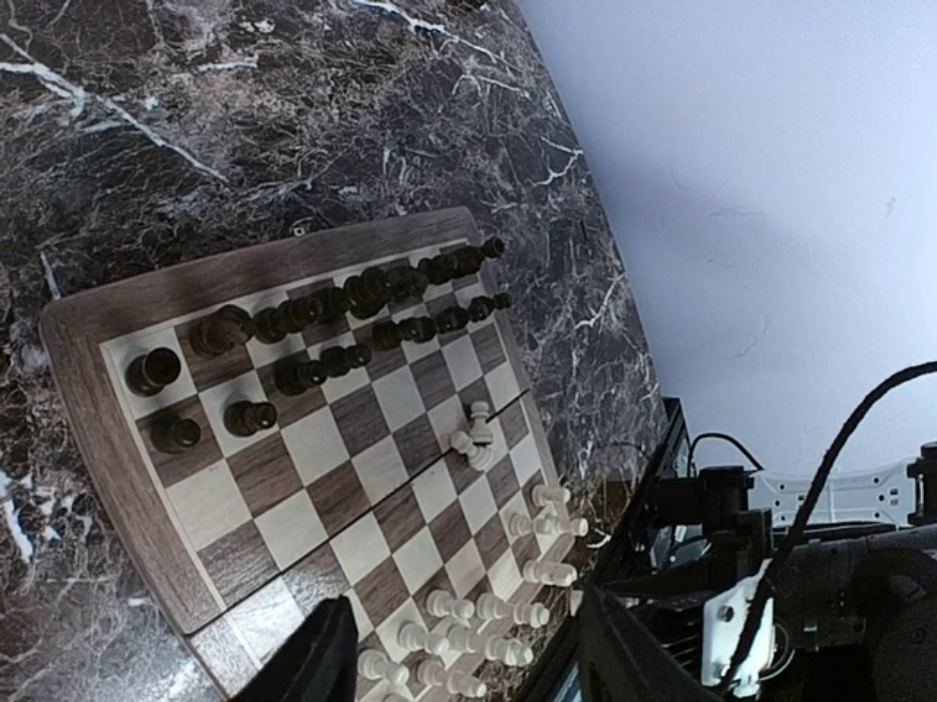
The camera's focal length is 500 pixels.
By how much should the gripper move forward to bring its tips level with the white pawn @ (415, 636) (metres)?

Around 0.101 m forward.

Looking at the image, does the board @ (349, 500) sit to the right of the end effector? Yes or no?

No

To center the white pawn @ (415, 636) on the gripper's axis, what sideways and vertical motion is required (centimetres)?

Move the gripper 2.6 cm to the left and 15.8 cm down.

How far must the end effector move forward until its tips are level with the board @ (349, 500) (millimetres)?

It's 127 mm.

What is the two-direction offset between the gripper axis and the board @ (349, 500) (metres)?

In the gripper frame, pointing the fingers straight at the board @ (349, 500) calls for a shift of 0.056 m to the left and 0.078 m down.

